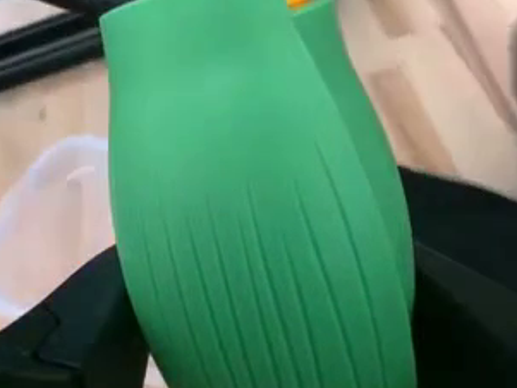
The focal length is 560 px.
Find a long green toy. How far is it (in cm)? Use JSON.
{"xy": [256, 193], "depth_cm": 6.9}
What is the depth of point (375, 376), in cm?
7.2
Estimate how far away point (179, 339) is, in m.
0.075
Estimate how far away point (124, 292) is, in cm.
7.9
